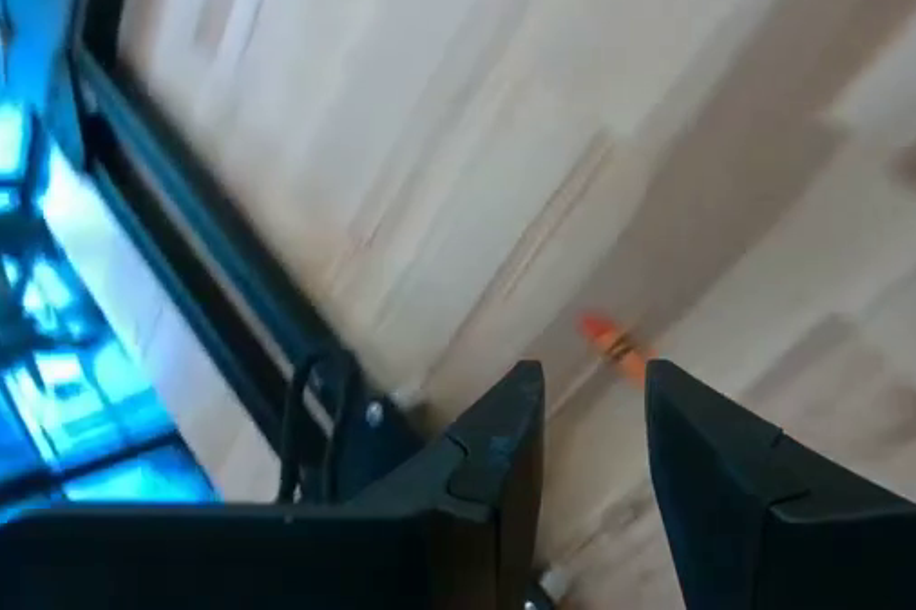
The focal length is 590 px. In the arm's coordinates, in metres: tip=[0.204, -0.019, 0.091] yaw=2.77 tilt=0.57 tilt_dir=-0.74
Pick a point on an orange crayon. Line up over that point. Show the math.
Orange crayon: pixel (605, 335)
Spot straight below the gripper: (737, 304)
Error right in the picture ≈ -0.048 m
Error up in the picture ≈ -0.017 m
Picture right, in the arm's axes = (cos(yaw), sin(yaw)) = (cos(2.77), sin(2.77)) = (-0.932, 0.363)
Picture up, in the arm's axes = (-sin(yaw), cos(yaw)) = (-0.363, -0.932)
Move = error right * picture right + error up * picture up = -0.048 * (-0.932, 0.363) + (-0.017) * (-0.363, -0.932) = (0.051, -0.002) m
Goal = tip + move = (0.204, -0.019) + (0.051, -0.002) = (0.255, -0.021) m
Length of the move = sqrt(0.051^2 + (-0.002)^2) = 0.051 m
Lined up before moving (within 0.02 m)? 0.051 >= 0.02, so no
